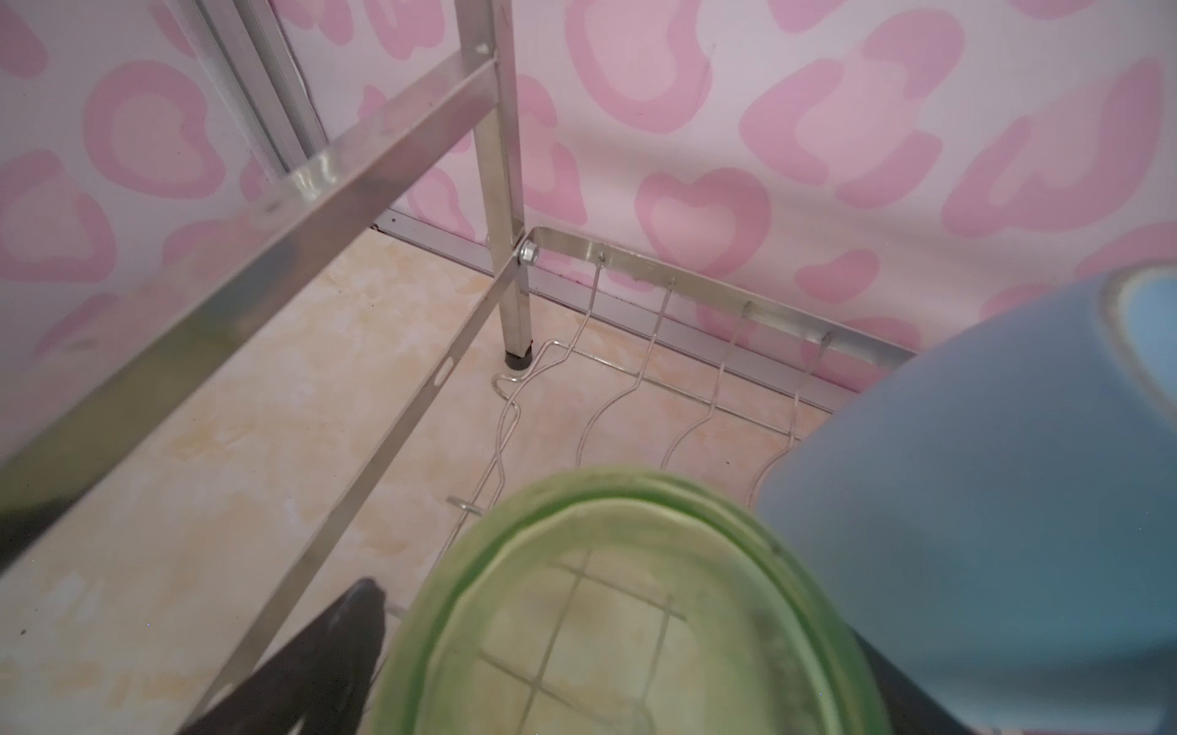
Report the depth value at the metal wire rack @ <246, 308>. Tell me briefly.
Roughly 0.074 m from the viewpoint.
